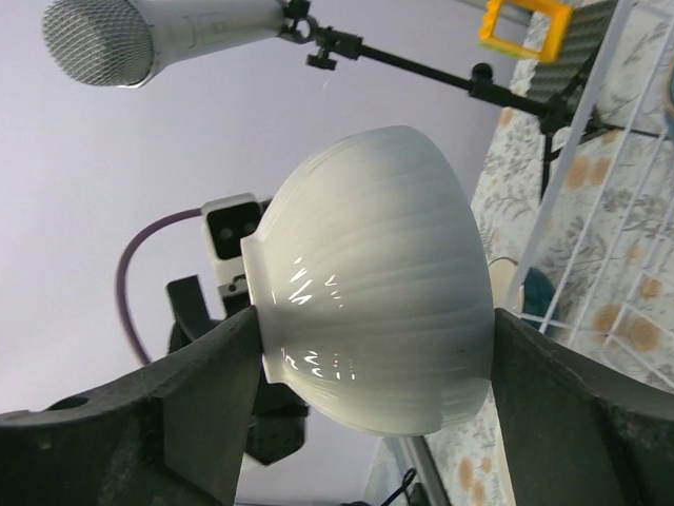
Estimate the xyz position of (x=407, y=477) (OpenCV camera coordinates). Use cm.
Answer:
(11.2, 35.6, 71.1)

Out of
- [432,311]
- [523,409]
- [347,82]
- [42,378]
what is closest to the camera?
[523,409]

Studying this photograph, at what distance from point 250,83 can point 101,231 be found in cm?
32.9

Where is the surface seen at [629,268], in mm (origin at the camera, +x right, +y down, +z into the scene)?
(261, 14, 383)

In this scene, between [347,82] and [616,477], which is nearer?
[616,477]

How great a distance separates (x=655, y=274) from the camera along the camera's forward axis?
353 millimetres

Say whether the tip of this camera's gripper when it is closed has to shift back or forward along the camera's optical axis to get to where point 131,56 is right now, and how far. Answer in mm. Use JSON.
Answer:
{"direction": "forward", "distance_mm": 92}

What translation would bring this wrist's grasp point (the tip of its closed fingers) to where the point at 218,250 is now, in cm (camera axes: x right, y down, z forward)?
(-10.0, -2.2, 19.9)

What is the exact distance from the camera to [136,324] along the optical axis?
2.611ft

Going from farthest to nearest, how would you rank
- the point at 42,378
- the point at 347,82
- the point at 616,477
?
the point at 42,378 > the point at 347,82 > the point at 616,477

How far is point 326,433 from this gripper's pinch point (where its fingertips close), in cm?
83.7

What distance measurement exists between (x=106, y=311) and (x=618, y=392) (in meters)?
0.84

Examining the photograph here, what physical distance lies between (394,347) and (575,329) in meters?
0.38

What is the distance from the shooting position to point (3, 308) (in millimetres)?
775

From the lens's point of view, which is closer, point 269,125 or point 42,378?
point 269,125

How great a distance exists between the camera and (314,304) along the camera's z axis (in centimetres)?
13.3

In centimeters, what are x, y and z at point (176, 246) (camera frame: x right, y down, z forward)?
(-25.9, -1.1, 76.7)

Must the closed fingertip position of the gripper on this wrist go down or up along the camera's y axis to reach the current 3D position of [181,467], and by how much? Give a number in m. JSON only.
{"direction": "down", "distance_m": 0.020}

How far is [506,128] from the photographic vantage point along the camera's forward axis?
67.4 cm

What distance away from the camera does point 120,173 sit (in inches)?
28.60

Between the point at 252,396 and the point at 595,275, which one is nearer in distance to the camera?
the point at 252,396

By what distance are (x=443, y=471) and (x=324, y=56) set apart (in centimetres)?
56.9

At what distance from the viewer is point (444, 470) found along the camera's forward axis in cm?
63.8

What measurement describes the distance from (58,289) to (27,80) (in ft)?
1.04

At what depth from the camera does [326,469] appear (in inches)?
36.85

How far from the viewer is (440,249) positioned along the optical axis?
12.5cm

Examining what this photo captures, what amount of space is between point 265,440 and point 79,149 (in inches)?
21.31
